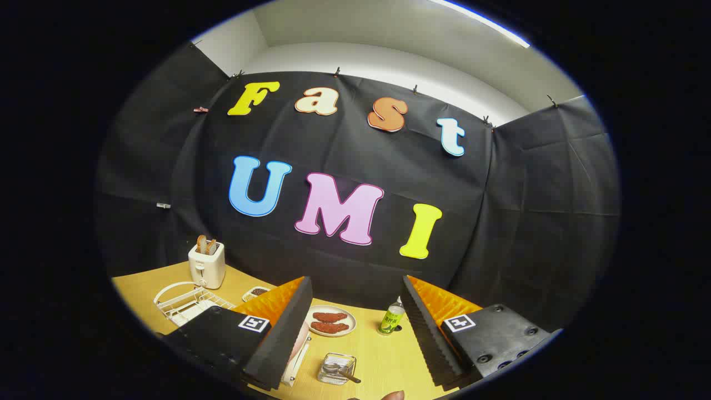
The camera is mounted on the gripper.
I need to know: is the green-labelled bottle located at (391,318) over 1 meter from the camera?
no
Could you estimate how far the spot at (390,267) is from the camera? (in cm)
about 80.8 centimeters
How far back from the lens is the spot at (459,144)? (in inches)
about 34.1 inches
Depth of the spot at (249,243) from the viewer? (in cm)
about 74.1 centimeters
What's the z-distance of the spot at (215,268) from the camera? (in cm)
about 47.7 centimeters
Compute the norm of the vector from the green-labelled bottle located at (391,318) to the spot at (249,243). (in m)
about 0.714 meters
